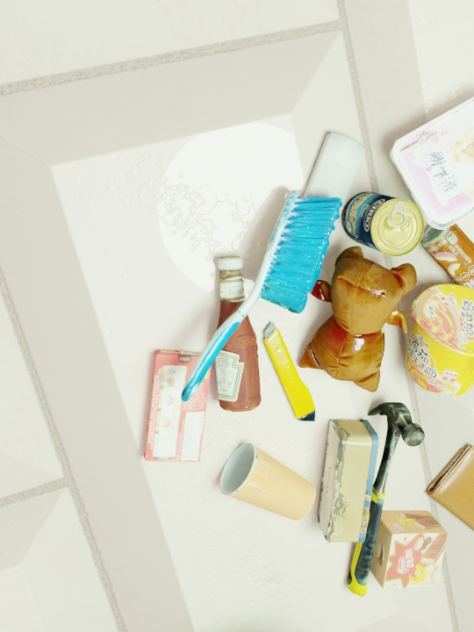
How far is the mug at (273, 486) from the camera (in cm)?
114.4
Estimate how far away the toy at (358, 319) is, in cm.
110.0
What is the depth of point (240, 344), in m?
1.049
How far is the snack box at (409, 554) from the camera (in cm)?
124.3
